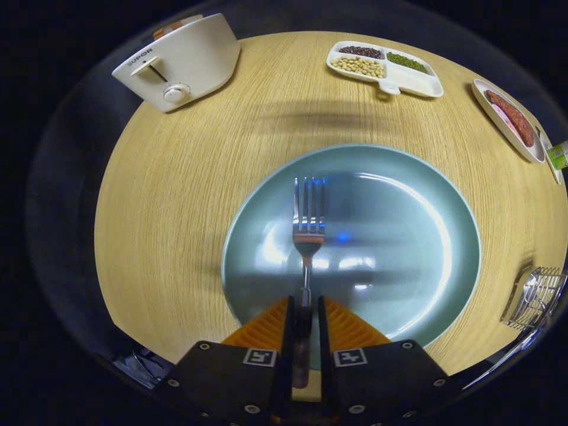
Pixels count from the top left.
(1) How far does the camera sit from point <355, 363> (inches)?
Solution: 1.9 in
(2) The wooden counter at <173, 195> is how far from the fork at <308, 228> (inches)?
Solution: 6.3 in
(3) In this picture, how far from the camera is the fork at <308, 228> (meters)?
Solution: 0.142 m
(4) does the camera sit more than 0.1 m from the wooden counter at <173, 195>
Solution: yes
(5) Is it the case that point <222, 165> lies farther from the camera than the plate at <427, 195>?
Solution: yes
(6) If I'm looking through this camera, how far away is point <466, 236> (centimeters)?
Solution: 10.7 cm
